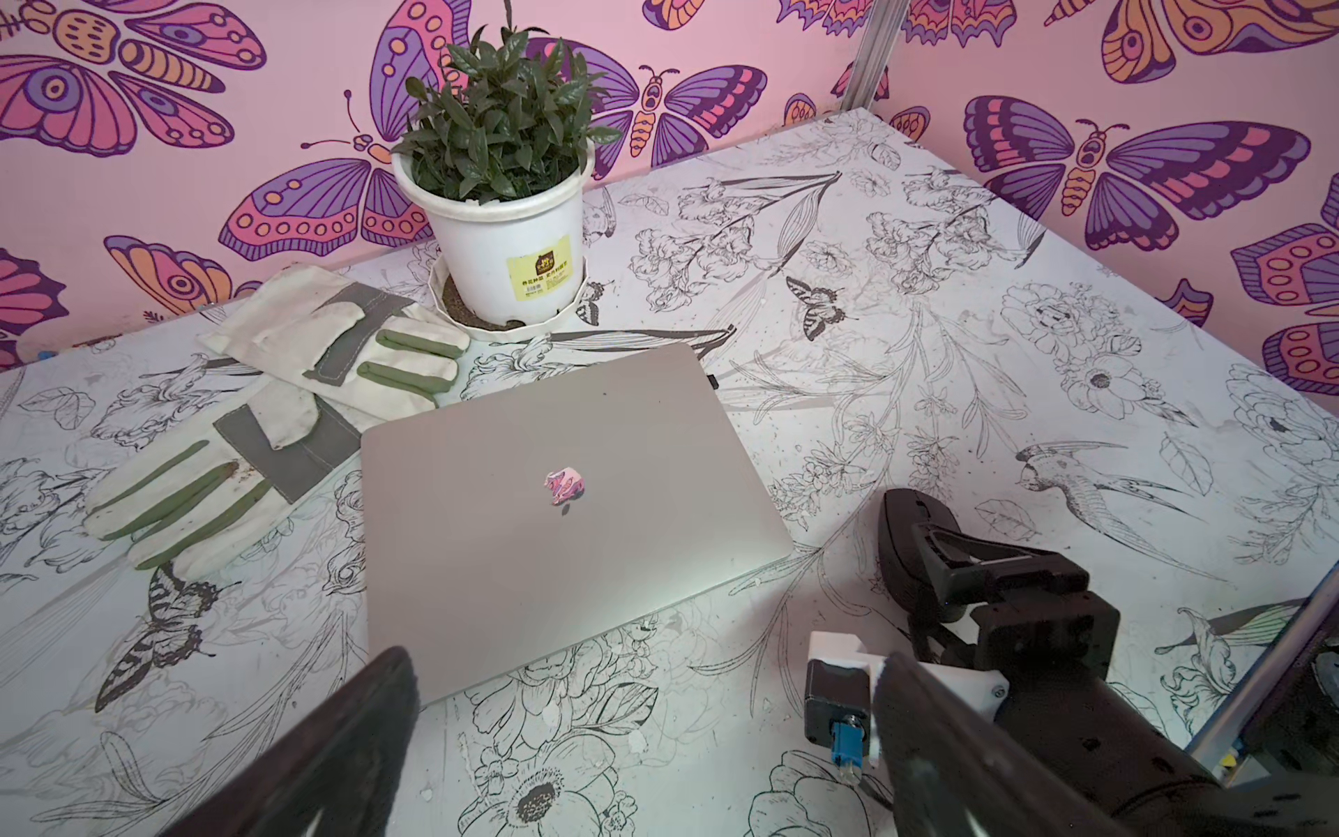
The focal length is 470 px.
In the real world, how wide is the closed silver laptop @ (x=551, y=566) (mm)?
About 212 millimetres across.
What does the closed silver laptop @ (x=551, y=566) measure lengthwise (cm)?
It's 30.2 centimetres long.
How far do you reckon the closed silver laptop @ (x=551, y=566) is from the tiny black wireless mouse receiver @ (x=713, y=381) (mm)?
Around 211 millimetres.
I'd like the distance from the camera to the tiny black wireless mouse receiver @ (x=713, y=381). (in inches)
Approximately 17.5 inches.
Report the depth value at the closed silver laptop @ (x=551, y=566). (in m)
Its depth is about 0.347 metres.
